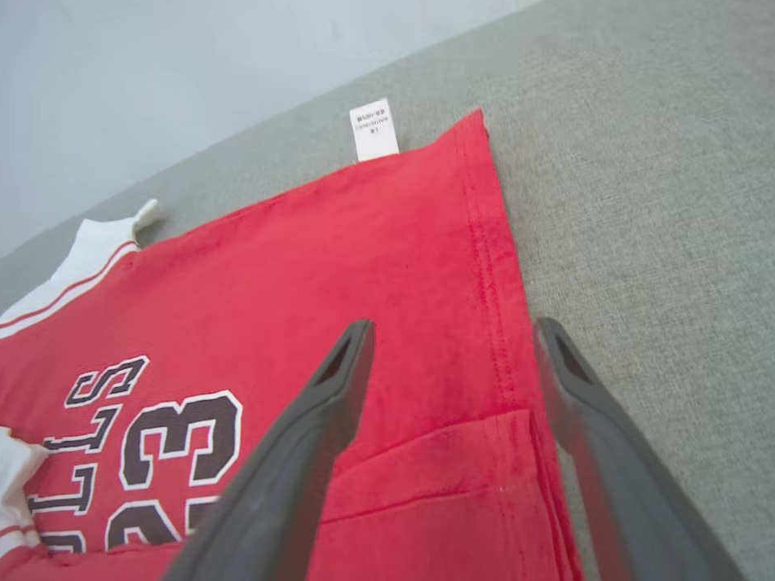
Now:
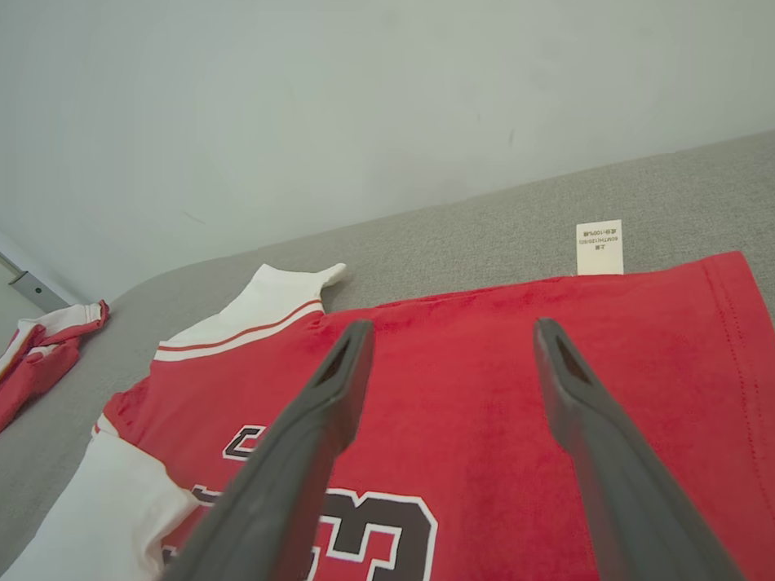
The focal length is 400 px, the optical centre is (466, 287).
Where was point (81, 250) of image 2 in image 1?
out of view
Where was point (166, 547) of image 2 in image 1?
[29, 497]
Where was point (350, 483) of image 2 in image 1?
[170, 396]
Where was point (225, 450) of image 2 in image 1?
[66, 401]
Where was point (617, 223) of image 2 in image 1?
[383, 103]
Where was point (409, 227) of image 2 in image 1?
[230, 149]
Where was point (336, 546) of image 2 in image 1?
[165, 449]
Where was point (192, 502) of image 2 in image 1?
[40, 451]
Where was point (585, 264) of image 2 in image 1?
[363, 149]
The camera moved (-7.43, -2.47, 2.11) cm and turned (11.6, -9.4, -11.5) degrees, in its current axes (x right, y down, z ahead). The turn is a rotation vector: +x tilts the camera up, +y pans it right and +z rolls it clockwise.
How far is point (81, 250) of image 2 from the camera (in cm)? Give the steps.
In image 1: out of view, so can't triangulate
Depth by eye ≈ 78.5 cm
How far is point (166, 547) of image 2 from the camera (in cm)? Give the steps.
In image 1: (29, 497)
Lens distortion: too large to triangulate
Depth by eye ≈ 19.4 cm
